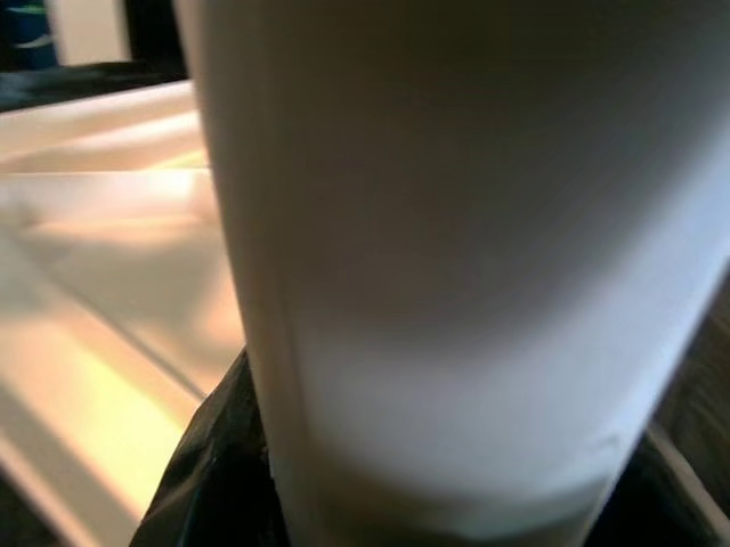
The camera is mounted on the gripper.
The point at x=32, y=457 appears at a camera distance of 5.7 inches.
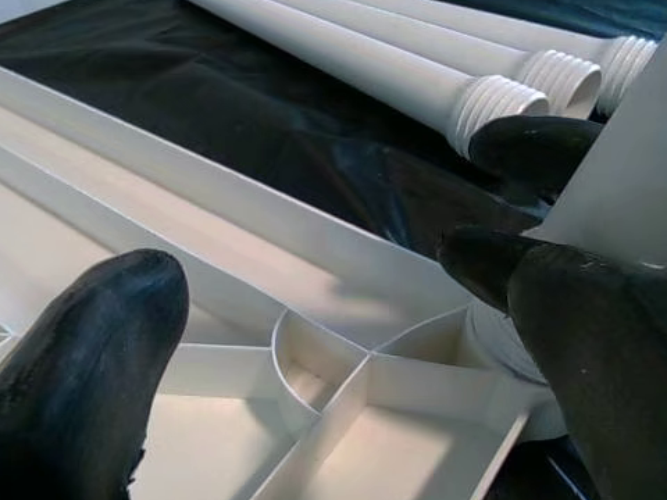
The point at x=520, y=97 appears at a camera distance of 12.1 inches.
